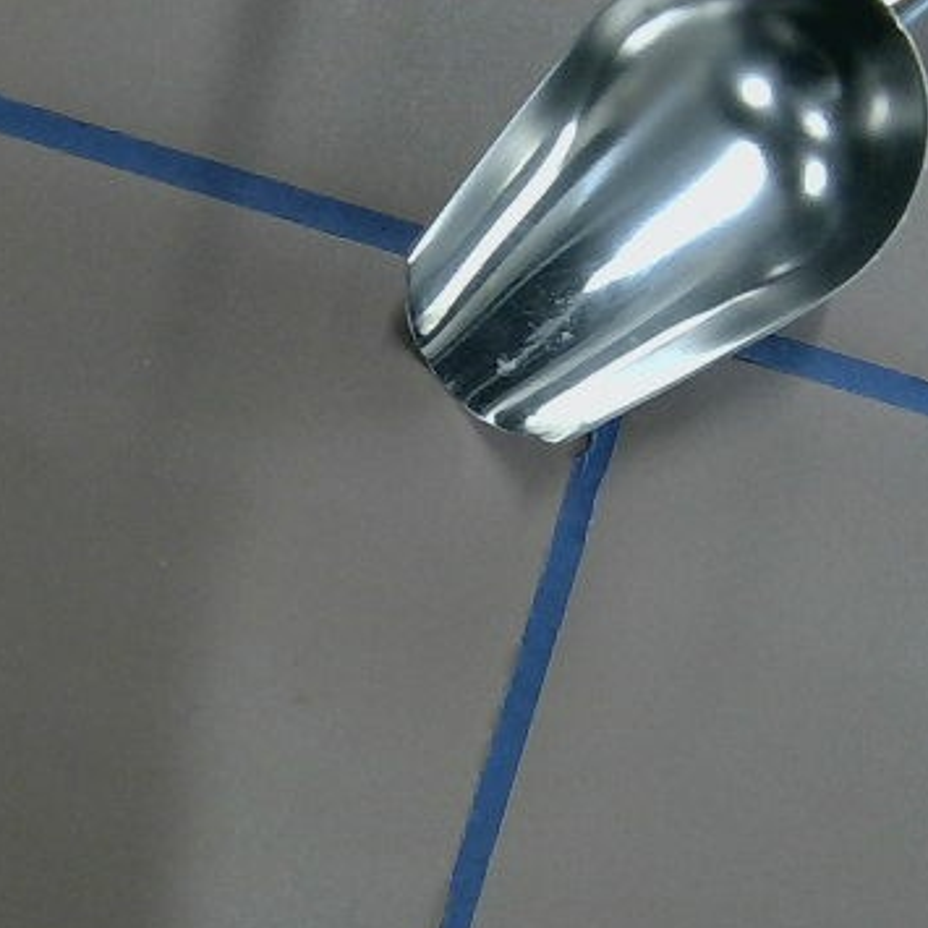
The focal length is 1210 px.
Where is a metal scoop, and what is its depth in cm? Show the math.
Pixel: (720, 152)
Edges: (612, 1), (891, 229)
Size in pixels = sqrt((891 - 612)**2 + (229 - 1)**2) = 360 px
True size ~ 9.5 cm
Depth = focal length * true size / size in pixels = 1210 * 9.5 / 360 = 31.9 cm
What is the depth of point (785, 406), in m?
0.360
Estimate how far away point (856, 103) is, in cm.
31.9
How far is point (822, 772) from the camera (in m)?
0.364
